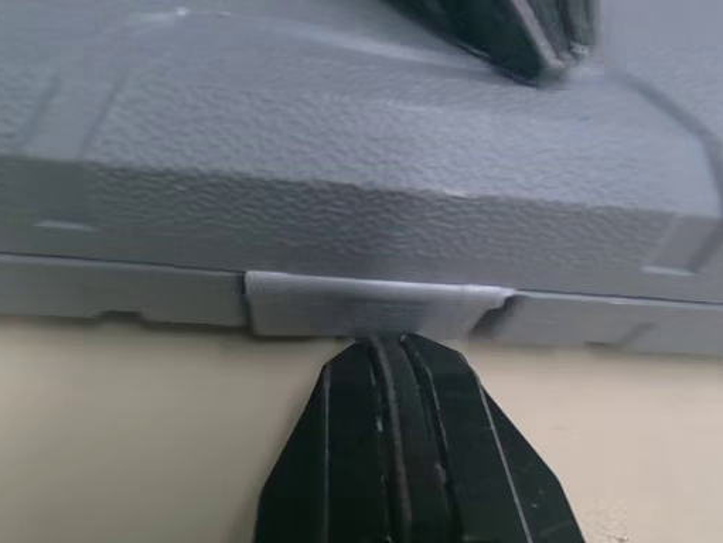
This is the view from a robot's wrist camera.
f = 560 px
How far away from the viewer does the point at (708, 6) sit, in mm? Approximately 95 millimetres.
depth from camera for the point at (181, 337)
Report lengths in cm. Approximately 9.5 centimetres.
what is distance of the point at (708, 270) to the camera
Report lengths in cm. Approximately 7.9 centimetres.
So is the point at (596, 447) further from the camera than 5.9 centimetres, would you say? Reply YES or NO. YES.
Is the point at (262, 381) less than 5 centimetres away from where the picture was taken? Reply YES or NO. NO.
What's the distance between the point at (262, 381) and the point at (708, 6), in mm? Approximately 99 millimetres.
